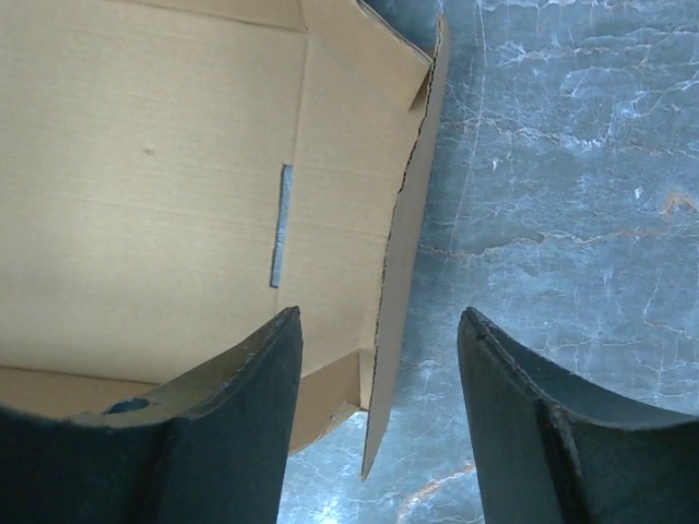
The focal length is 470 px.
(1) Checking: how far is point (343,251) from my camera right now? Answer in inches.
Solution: 9.1 inches
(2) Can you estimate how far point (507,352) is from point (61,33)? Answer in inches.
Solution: 9.0 inches
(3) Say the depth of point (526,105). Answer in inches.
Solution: 8.4 inches
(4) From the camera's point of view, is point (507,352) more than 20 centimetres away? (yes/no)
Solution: no
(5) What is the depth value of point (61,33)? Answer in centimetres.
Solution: 21.4 centimetres
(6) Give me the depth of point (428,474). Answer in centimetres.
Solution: 25.5 centimetres
